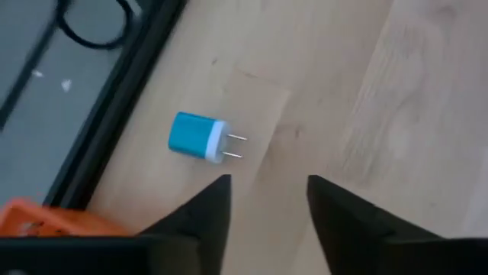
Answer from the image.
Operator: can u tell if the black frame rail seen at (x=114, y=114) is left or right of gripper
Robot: I'd say left.
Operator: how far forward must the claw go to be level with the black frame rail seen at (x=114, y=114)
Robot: 8.2 centimetres forward.
